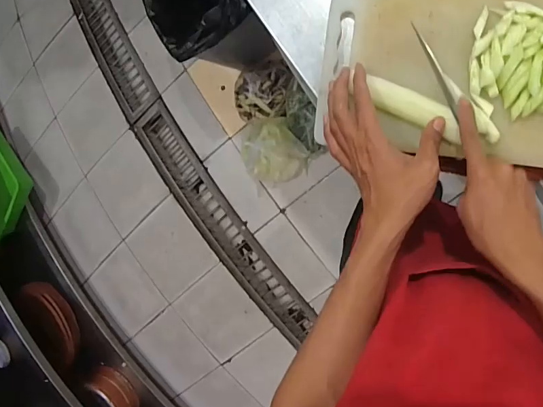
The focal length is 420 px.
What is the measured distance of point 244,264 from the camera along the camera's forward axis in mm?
1606

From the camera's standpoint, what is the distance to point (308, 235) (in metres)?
1.464

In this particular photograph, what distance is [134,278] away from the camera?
1.692 meters

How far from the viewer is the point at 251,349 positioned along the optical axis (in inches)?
63.15

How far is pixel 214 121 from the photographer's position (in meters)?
1.495

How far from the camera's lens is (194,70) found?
1481 mm

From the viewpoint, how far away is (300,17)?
45.7 centimetres

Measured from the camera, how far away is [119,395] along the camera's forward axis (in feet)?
5.096
